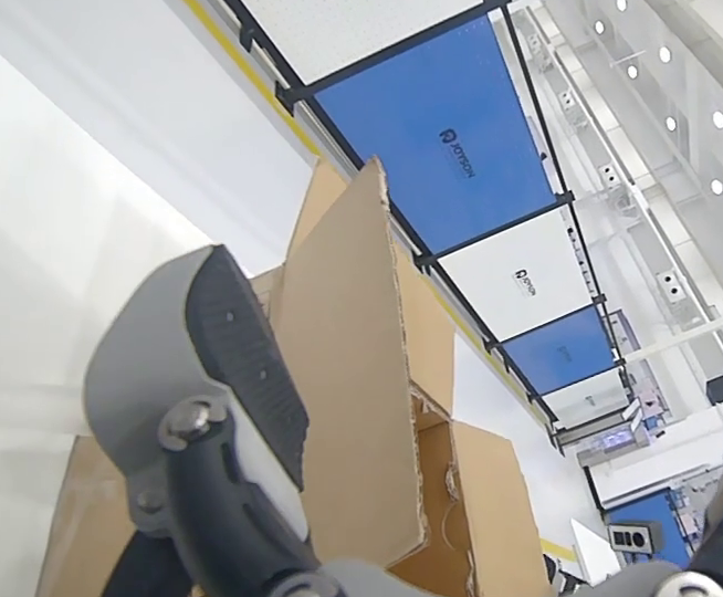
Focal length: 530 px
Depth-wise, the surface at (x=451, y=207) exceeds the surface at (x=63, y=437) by 292 cm.
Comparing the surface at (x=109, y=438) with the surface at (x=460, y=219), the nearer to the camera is the surface at (x=109, y=438).
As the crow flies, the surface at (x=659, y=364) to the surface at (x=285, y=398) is 708 cm.
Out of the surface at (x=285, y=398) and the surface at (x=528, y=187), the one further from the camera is the surface at (x=528, y=187).
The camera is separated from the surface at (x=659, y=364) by 608 cm.
